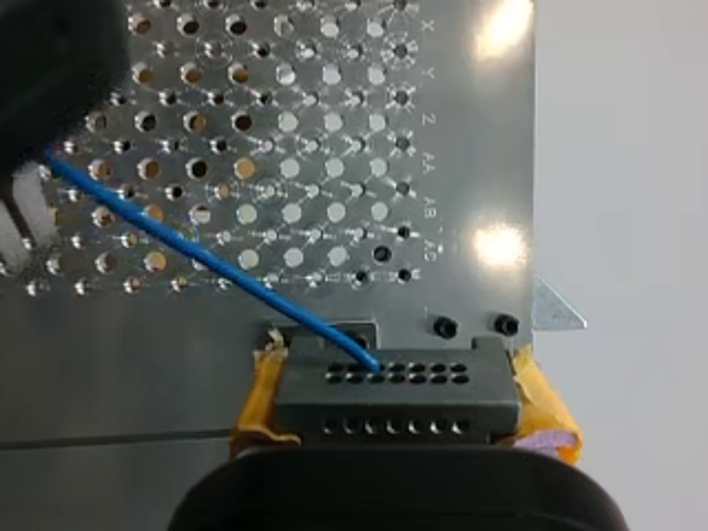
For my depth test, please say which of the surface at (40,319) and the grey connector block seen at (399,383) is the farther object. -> surface at (40,319)
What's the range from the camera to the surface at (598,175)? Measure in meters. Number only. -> 0.330
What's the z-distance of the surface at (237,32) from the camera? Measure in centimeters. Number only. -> 29.2
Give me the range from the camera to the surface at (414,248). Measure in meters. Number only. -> 0.306
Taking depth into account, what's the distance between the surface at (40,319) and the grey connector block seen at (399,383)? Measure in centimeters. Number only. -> 23.2
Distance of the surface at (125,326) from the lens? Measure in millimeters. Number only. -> 299
